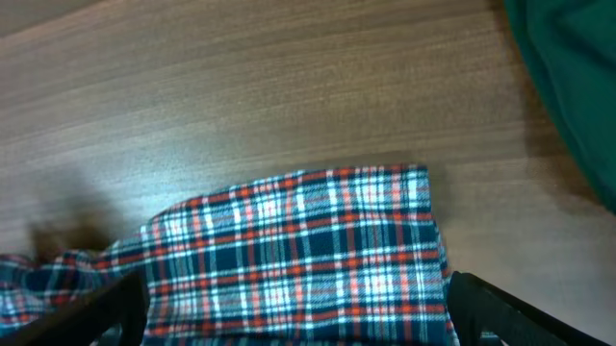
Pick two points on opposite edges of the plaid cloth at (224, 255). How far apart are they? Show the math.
True size ≈ 33.8 cm
Edge pixels: (63, 255), (444, 255)
Size in pixels = 444 - 63 = 381 px
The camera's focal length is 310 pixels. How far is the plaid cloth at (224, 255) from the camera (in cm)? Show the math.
Depth = focal length · true size / size in pixels = 310 · 33.8 / 381 = 27.5 cm
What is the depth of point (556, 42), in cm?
20.9
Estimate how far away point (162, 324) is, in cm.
27.5
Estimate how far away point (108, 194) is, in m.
0.323
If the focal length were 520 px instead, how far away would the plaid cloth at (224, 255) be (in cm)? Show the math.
Depth = focal length · true size / size in pixels = 520 · 33.8 / 381 = 46.1 cm
